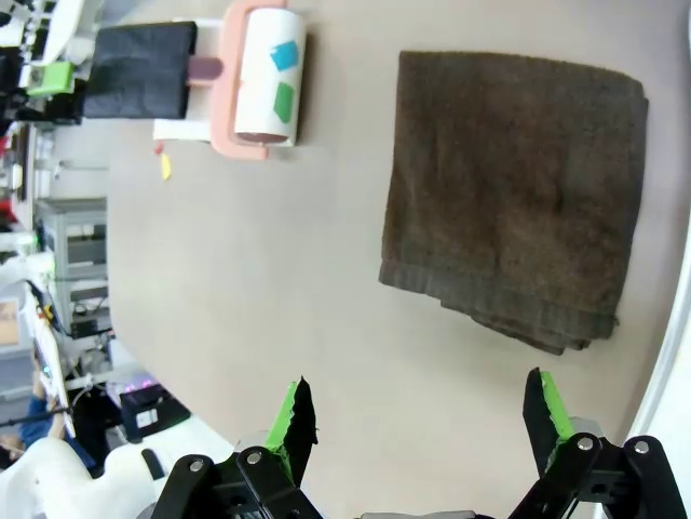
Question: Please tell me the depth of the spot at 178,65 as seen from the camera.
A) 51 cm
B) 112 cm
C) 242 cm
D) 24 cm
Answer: D

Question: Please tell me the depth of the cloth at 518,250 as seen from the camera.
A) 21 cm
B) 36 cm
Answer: A

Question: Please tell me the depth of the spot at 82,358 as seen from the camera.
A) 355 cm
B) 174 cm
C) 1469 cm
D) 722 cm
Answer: B

